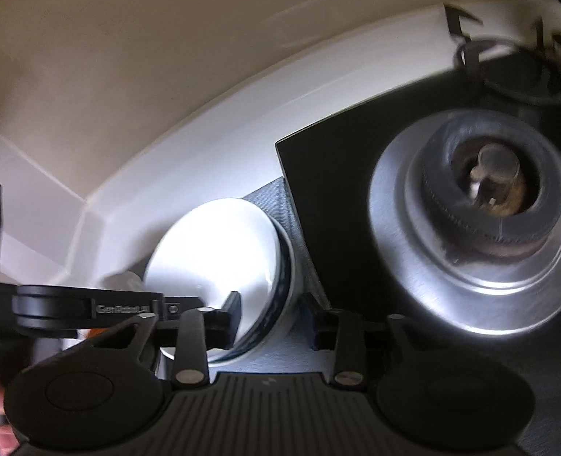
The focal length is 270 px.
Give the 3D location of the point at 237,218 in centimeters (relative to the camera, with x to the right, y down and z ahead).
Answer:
(-2.7, -0.6, 17.4)

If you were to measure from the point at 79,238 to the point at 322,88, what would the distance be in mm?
452

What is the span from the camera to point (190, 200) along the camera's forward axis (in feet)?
1.101

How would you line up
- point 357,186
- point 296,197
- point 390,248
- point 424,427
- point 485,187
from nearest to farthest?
point 424,427, point 485,187, point 390,248, point 357,186, point 296,197

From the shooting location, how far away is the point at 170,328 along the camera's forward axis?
83 mm

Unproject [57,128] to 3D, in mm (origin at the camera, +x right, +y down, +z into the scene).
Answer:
(-335, -155, 291)

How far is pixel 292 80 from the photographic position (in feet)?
1.064

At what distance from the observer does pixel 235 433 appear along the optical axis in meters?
0.040

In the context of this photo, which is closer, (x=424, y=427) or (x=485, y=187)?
(x=424, y=427)

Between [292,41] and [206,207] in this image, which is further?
[292,41]

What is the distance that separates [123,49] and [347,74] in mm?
295

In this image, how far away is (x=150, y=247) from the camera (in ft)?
1.075

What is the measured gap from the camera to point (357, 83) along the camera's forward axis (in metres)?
0.306

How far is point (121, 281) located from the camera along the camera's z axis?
0.255 m

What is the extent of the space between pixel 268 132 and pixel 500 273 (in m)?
0.295

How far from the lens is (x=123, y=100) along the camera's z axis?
301 millimetres

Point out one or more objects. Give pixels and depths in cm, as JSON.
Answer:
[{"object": "burner", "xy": [491, 208], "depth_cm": 13.6}, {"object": "white bowl", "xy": [214, 259], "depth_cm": 18.9}]

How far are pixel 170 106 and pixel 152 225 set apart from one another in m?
0.168
